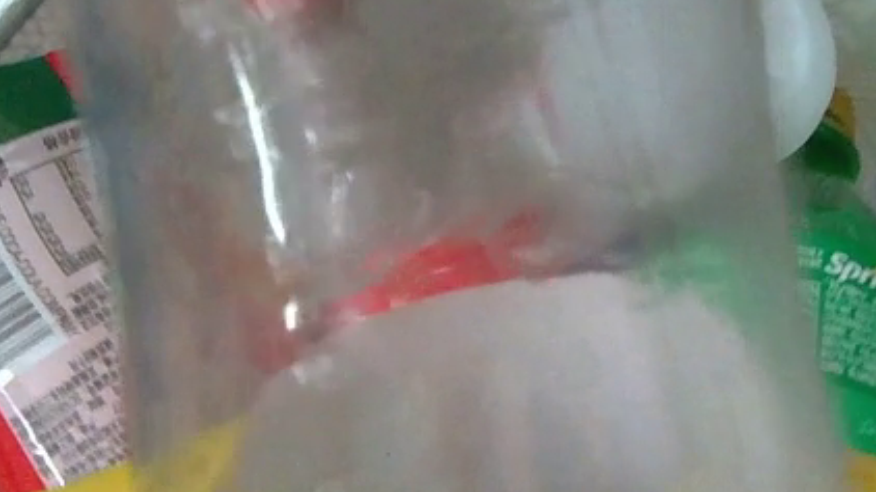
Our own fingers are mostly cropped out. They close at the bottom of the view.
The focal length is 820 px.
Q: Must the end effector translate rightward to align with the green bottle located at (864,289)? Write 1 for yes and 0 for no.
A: 1
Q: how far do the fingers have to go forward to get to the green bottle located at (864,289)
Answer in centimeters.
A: Roughly 6 centimeters ahead of the tips.
